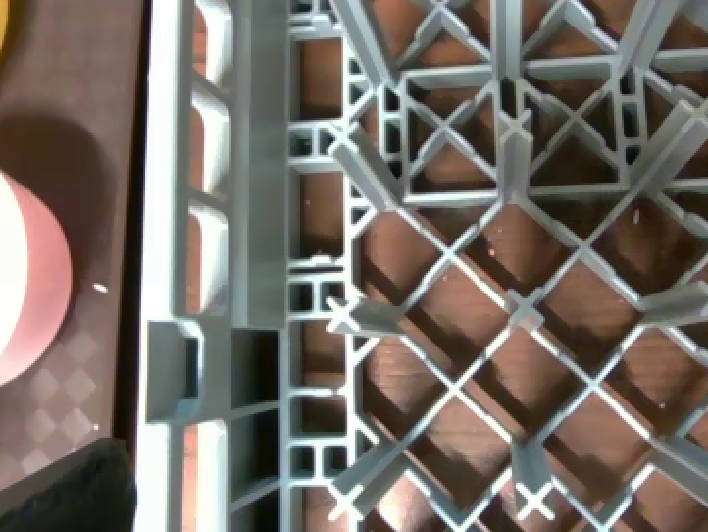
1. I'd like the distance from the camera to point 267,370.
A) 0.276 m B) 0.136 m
A
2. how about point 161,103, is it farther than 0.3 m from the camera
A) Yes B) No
B
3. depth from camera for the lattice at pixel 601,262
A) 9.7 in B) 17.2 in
A
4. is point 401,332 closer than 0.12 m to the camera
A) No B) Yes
A
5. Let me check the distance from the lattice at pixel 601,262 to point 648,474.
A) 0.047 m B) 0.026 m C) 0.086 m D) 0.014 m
C
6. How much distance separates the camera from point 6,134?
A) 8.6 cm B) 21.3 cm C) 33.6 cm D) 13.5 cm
C
